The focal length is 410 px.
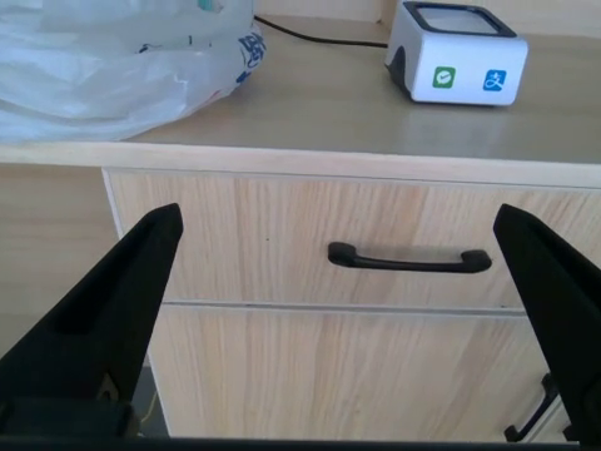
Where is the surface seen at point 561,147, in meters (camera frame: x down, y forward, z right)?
(-0.057, 0.293, 0.191)

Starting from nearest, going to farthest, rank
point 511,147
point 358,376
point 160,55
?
point 160,55 < point 511,147 < point 358,376

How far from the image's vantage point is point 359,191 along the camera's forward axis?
0.284 metres

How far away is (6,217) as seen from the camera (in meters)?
0.824

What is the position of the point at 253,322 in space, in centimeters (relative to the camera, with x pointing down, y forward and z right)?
(8.7, 36.6, -4.2)

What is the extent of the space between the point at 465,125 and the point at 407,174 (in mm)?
81

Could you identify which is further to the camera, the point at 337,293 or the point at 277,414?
the point at 277,414

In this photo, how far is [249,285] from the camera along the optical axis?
33.7cm

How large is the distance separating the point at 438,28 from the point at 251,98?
0.565ft

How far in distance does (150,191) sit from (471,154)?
0.723 ft

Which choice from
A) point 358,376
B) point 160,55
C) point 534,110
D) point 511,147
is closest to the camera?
point 160,55

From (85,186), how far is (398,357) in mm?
672

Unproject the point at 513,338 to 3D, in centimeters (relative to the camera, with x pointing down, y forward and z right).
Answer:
(11.2, 39.2, 21.0)

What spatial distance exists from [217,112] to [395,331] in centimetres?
24.8

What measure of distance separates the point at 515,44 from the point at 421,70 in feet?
0.251

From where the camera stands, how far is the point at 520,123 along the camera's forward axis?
32.4 cm

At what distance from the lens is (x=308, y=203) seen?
289 millimetres

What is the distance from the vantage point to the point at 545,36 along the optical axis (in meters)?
0.530

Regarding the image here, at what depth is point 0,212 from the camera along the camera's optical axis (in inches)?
31.99

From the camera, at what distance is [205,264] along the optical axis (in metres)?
0.323

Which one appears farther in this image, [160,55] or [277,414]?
[277,414]

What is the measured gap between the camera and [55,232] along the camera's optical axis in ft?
2.785

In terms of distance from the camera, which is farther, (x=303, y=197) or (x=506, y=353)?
(x=506, y=353)
